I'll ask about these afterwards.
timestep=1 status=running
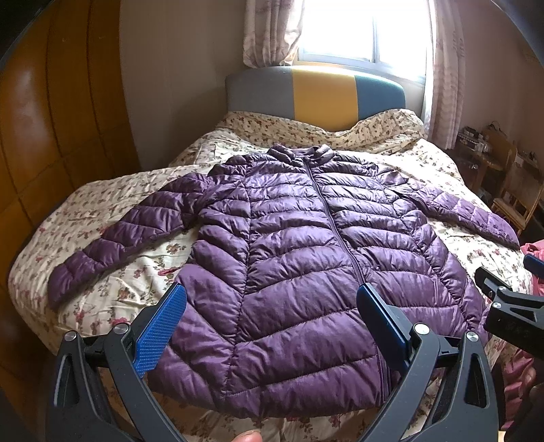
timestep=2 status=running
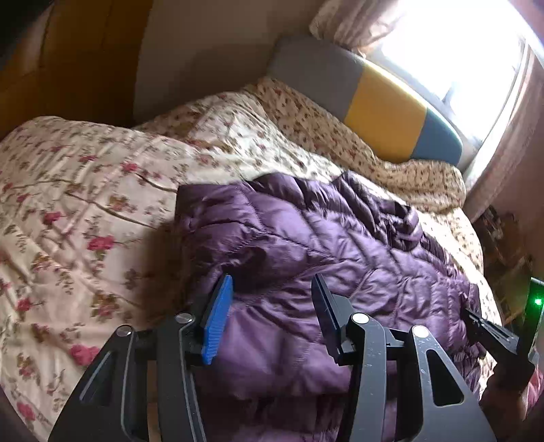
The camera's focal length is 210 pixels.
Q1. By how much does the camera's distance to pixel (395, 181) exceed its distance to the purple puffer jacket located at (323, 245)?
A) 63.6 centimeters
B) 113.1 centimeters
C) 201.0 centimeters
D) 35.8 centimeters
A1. A)

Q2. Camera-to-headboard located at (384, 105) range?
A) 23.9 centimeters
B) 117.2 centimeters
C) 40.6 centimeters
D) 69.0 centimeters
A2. D)

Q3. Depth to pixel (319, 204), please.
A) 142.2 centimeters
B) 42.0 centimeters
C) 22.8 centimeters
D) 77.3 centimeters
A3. C)

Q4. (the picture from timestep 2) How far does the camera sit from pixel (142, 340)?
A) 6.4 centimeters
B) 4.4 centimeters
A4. A)

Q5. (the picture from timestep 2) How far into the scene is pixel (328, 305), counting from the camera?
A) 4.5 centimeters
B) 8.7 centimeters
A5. B)

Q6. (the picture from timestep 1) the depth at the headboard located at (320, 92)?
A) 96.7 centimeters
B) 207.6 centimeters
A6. A)

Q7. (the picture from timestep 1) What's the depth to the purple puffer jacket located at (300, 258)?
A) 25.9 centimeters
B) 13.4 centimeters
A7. A)

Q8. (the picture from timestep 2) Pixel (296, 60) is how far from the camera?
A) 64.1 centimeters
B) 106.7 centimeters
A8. A)

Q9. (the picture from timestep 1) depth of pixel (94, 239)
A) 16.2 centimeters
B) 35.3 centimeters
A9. B)

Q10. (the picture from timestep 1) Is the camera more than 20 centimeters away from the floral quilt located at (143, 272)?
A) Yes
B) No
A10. A)

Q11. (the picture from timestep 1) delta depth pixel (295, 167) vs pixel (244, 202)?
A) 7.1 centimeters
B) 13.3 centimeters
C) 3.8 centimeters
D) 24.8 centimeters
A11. B)

